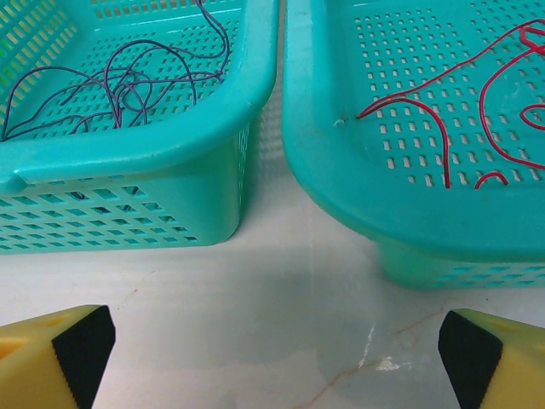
I need the actual distance from the surface at (37, 270) to the surface at (493, 152), not the on-screen one.
A: 273 mm
B: 889 mm
C: 1603 mm
D: 493 mm
Answer: A: 273 mm
Report the depth value at the surface at (463, 41).
A: 32 mm
B: 129 mm
C: 260 mm
D: 64 mm
Answer: C: 260 mm
For this image, is the camera closer to the surface at (257, 261) or not, when compared with the surface at (425, 13)?
A: Yes
B: No
Answer: A: Yes
Is the surface at (493, 152) more than 300 mm from where the picture was taken?
A: No
B: Yes
Answer: A: No
What depth would a depth sensor at the camera report for the surface at (184, 171)?
A: 184 mm
B: 317 mm
C: 106 mm
D: 547 mm
Answer: C: 106 mm
Who is nearer to the camera, the surface at (37, 270) or the surface at (133, 67)?
A: the surface at (37, 270)
B: the surface at (133, 67)
Answer: A: the surface at (37, 270)
